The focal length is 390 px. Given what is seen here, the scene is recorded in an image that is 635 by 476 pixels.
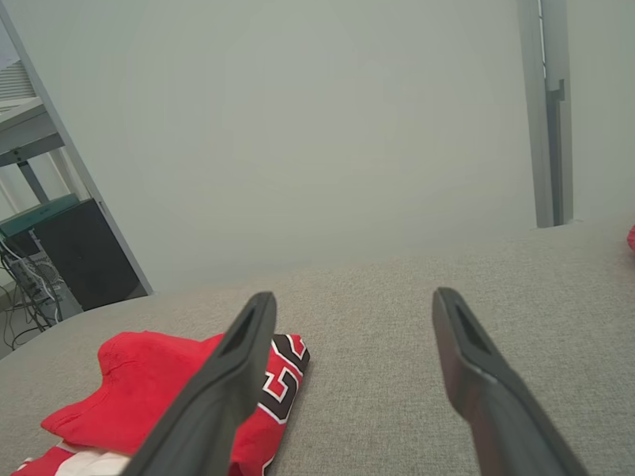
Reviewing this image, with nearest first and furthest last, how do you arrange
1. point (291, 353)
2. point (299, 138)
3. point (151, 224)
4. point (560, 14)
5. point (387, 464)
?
point (387, 464)
point (291, 353)
point (560, 14)
point (299, 138)
point (151, 224)

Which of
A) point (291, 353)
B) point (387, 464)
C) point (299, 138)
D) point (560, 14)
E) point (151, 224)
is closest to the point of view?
point (387, 464)

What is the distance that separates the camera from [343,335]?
380mm

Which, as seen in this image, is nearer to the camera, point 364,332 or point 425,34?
point 364,332

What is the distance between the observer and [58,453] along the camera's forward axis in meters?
0.313

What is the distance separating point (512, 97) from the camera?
0.686 meters

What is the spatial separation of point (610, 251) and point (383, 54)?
52.5 centimetres

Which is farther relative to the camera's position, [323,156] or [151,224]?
[151,224]

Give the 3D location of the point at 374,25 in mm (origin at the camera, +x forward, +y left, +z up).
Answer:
(709, -101, 375)

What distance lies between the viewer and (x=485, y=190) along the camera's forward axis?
0.747 meters

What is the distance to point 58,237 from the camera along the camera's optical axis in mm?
1551

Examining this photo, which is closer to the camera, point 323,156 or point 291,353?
point 291,353

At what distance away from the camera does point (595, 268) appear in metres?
0.343

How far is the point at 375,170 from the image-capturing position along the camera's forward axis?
79.4 cm

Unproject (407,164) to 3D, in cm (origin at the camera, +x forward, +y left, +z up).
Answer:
(77.2, -17.8, 14.4)

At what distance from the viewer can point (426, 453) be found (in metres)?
0.232

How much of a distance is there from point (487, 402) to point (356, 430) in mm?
223

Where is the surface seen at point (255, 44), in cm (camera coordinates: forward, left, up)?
(77.3, 11.7, 36.4)

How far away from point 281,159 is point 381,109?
0.230 metres

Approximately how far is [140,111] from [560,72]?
82.6 cm

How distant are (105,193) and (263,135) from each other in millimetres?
443

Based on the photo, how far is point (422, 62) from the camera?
708mm

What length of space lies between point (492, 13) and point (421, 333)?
59.6 cm
